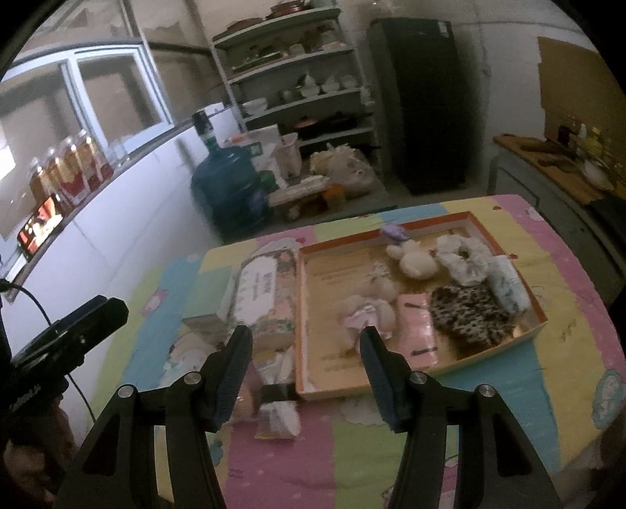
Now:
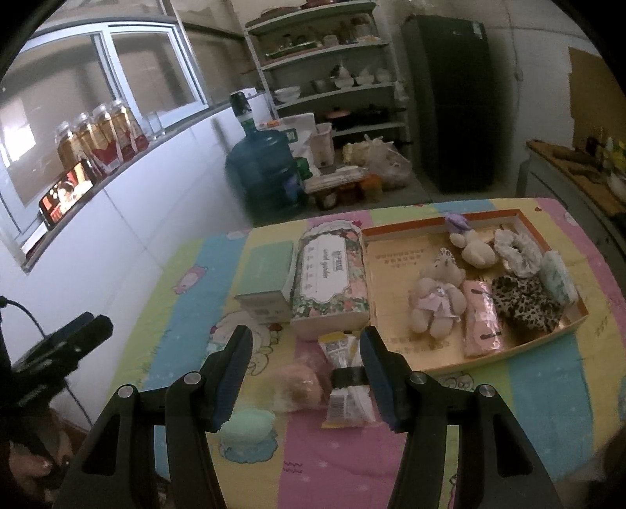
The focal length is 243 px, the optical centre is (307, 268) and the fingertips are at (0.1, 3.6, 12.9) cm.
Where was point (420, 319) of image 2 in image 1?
[345, 337]
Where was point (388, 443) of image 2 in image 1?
[315, 455]
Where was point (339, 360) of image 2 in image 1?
[265, 377]
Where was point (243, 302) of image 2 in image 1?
[189, 325]
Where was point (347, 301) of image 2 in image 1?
[270, 323]
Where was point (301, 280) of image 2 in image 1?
[235, 303]
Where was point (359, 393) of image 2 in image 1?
[283, 408]
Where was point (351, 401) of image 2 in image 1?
[276, 415]
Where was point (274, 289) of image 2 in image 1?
[210, 313]
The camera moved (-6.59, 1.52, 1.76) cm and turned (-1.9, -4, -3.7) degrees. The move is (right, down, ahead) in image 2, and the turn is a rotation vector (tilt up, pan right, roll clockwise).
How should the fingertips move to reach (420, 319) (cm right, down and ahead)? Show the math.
Match in image 1: (345, 337)
Lens distortion: too large to triangulate
Estimated depth ~ 23.6 cm
Right of the camera ~ 12.0 cm
Down from the camera ~ 5.5 cm
From the fingertips = (right, down, depth) - fingertips = (12.0, 5.5, 23.6) - (0.1, 3.6, 12.9) = (11.9, 1.9, 10.7) cm
Between the fingers? no
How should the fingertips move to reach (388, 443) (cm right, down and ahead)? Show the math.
Match in image 1: (315, 455)
Lens distortion: too large to triangulate
Estimated depth ~ 17.8 cm
Right of the camera ~ 7.7 cm
Down from the camera ~ 16.7 cm
From the fingertips = (right, down, depth) - fingertips = (7.7, 16.7, 17.8) - (0.1, 3.6, 12.9) = (7.6, 13.1, 4.9) cm
Between the fingers? no
